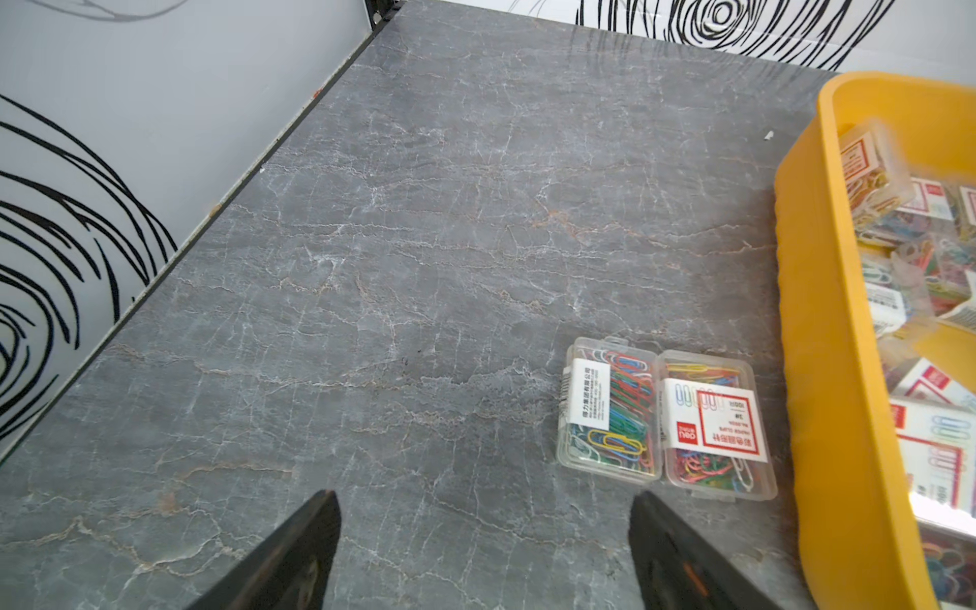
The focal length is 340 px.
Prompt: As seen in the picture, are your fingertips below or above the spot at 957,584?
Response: Above.

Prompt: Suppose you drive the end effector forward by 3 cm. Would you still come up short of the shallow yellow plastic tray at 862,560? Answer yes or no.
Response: No.

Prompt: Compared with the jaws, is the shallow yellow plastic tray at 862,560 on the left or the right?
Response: right

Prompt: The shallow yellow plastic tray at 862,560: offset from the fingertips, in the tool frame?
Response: Right 14.8 cm, down 5.4 cm, forward 1.5 cm.

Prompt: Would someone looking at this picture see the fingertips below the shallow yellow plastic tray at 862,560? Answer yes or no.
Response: No.

